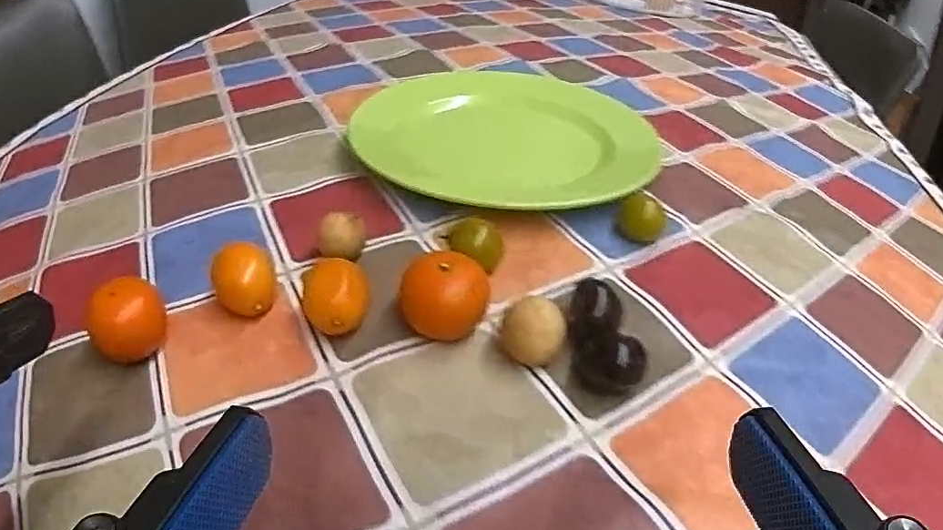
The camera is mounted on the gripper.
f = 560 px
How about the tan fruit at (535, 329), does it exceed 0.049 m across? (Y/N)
N
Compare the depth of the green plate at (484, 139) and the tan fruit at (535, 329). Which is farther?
the green plate
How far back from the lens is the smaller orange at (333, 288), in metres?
0.230 m
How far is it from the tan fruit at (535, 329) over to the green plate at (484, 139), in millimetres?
207 mm
